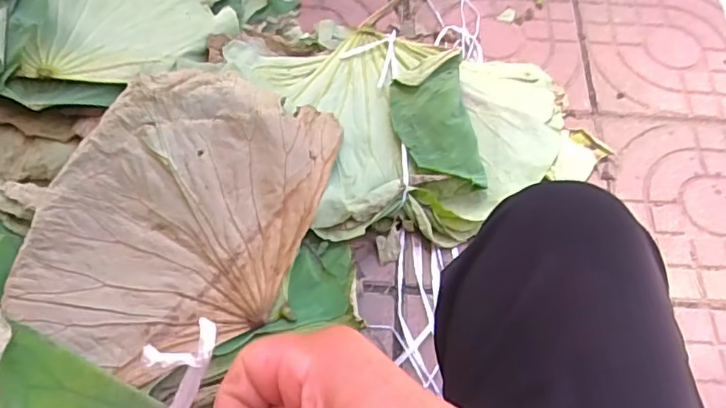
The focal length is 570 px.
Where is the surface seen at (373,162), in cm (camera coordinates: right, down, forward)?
(1.5, -5.8, 79.9)

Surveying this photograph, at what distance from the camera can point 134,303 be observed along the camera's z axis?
674 millimetres

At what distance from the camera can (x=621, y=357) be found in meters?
0.353

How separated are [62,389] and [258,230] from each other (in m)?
0.269

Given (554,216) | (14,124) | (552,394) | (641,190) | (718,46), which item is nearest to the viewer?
(552,394)

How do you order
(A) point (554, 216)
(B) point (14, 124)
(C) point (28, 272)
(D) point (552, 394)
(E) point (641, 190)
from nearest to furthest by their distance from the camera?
(D) point (552, 394)
(A) point (554, 216)
(C) point (28, 272)
(B) point (14, 124)
(E) point (641, 190)

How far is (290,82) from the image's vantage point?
82.3cm

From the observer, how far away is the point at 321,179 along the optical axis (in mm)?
738

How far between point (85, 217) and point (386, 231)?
0.376 m

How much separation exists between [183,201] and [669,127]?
749 mm

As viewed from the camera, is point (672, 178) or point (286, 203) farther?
point (672, 178)

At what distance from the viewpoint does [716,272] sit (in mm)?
794

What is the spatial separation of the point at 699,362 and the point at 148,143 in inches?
29.48

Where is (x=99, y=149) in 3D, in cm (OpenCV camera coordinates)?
(-31.3, -6.4, 67.8)

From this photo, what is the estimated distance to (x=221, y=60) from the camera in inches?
31.10

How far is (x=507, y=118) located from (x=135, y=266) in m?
0.552

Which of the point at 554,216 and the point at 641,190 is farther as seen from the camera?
the point at 641,190

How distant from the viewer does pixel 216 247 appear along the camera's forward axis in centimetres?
69.1

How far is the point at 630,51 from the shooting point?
97.5 cm

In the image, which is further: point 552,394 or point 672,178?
point 672,178

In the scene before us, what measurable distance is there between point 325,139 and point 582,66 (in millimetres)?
488

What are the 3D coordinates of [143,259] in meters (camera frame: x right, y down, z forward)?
(-0.261, 0.066, 0.682)

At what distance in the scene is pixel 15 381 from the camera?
0.534 metres
